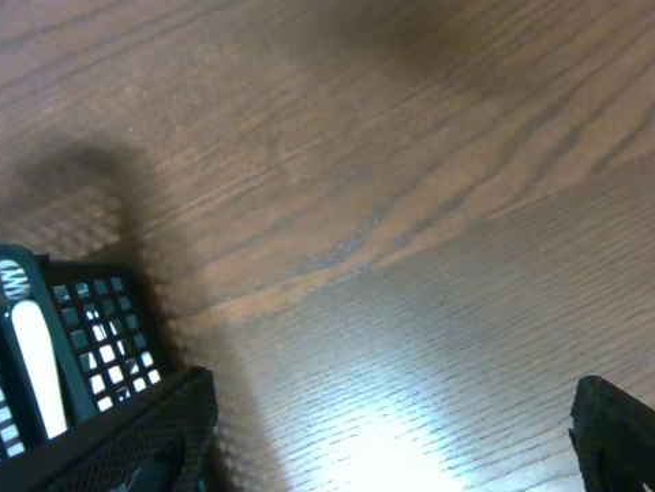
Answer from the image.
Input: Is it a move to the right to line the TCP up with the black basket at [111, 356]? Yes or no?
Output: no
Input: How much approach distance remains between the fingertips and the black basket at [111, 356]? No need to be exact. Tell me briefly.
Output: About 118 mm along the axis.
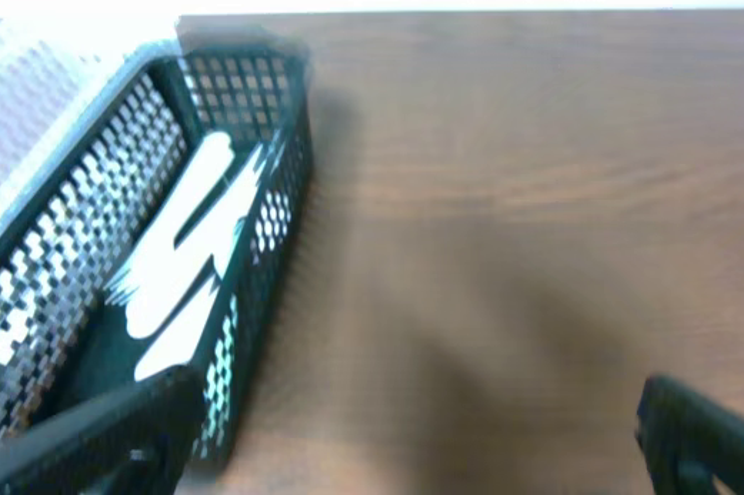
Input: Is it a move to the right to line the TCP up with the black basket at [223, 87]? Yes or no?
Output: no
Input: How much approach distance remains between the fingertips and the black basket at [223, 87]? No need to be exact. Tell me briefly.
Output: About 294 mm along the axis.
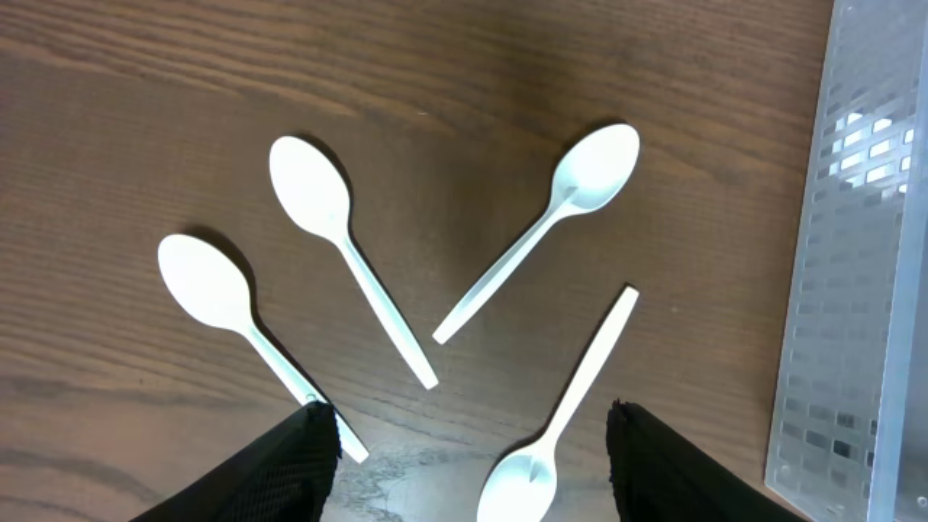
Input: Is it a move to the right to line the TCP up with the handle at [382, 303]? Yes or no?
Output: no
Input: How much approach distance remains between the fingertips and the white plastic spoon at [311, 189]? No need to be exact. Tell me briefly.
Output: About 194 mm along the axis.
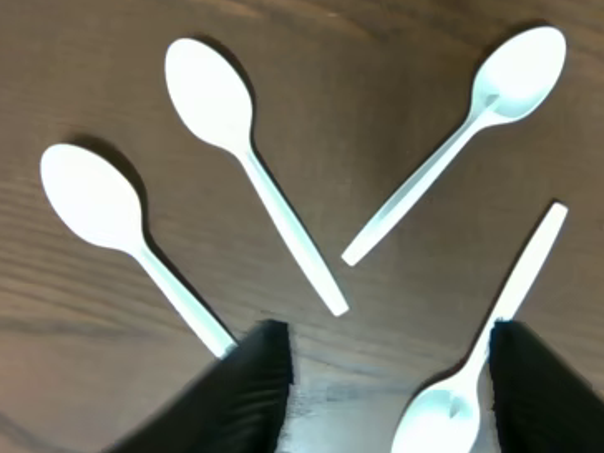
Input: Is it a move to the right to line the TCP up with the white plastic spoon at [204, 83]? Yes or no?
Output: no
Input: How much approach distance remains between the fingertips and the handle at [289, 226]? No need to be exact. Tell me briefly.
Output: About 172 mm along the axis.
